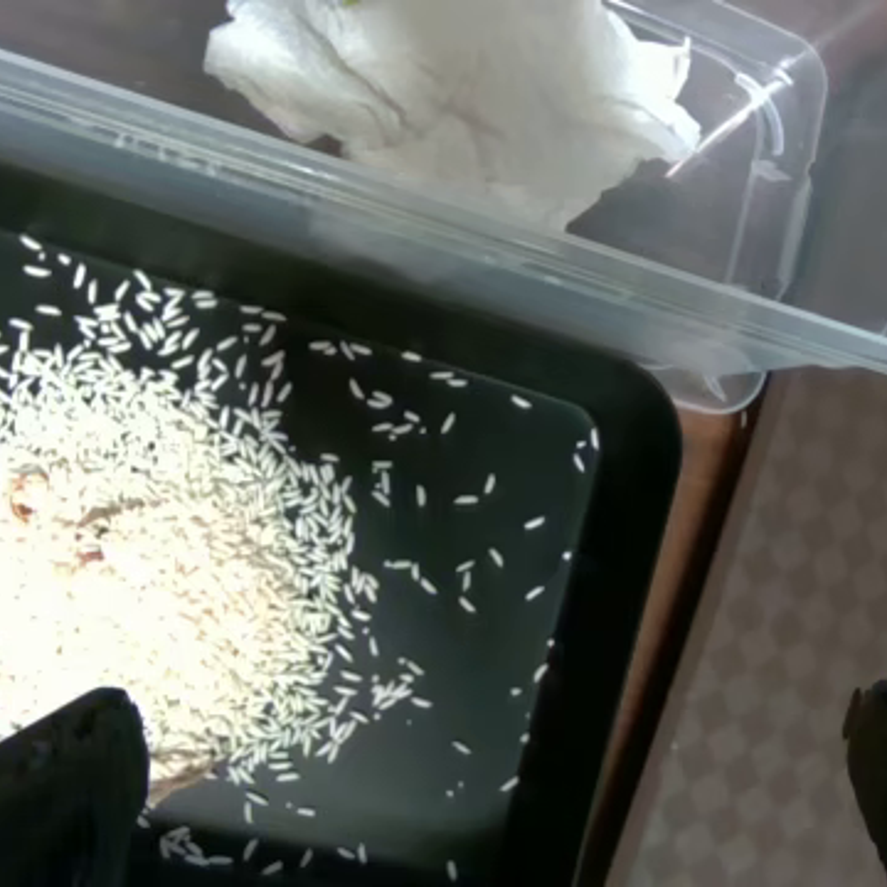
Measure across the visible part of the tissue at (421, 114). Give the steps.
Physical size ≈ 12.8 cm
Opposite edges: (267, 114), (688, 114)
Size in pixels = 688 - 267 = 421 px
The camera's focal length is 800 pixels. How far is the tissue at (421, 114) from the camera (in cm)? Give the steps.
Depth = focal length × physical size / size in pixels = 800 × 12.8 / 421 = 24.3 cm
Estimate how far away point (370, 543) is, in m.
0.251
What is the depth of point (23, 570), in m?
0.229
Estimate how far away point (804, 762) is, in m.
0.284
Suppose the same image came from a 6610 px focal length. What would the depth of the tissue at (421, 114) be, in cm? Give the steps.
Depth = focal length × physical size / size in pixels = 6610 × 12.8 / 421 = 201.0 cm
